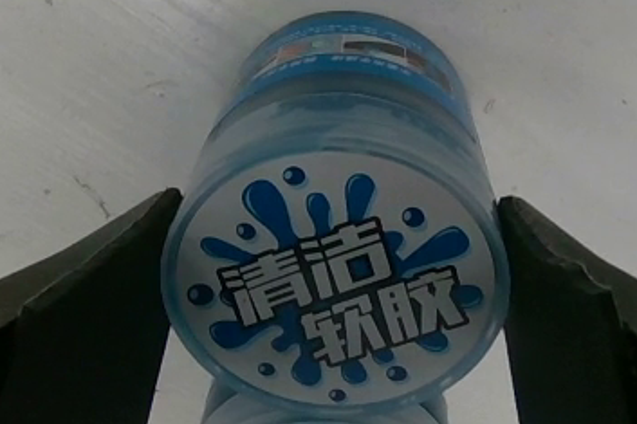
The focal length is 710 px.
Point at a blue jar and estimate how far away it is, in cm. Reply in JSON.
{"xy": [336, 282], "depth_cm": 12.7}
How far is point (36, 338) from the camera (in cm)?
8.1
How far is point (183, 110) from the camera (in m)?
0.189
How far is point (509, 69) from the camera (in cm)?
18.3
